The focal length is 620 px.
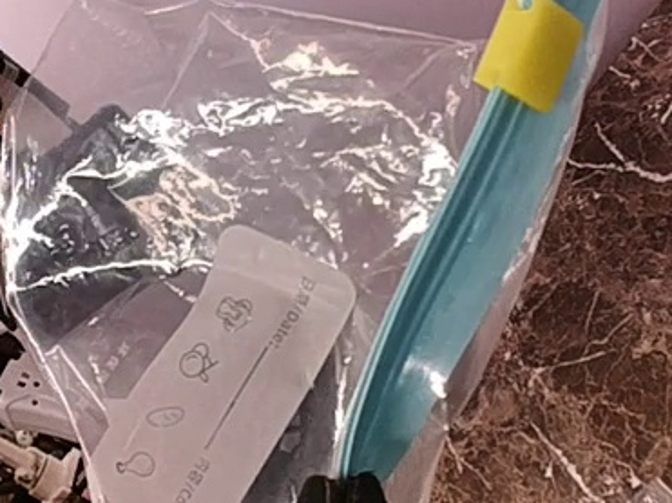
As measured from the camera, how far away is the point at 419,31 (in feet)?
2.00

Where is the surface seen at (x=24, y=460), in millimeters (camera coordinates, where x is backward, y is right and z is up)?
(-1227, -693, -483)

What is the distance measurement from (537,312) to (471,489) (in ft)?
0.52

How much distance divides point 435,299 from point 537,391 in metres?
0.40

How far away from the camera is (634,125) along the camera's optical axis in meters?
0.52

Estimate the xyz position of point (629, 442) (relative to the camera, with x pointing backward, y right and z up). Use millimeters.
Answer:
(-360, 188, -127)

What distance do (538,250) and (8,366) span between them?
0.49m

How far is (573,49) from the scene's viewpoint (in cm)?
8.3

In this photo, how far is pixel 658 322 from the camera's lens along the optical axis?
0.39m

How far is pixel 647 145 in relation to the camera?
0.49 metres

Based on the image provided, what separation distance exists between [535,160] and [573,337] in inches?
15.95

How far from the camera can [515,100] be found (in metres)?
0.08

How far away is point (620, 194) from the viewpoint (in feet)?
1.62

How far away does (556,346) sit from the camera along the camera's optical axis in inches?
18.28

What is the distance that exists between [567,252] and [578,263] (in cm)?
2.0

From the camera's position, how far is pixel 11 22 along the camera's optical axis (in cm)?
54.6

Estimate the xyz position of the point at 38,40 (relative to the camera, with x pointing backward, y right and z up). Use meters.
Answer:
(-0.558, -0.305, 0.209)
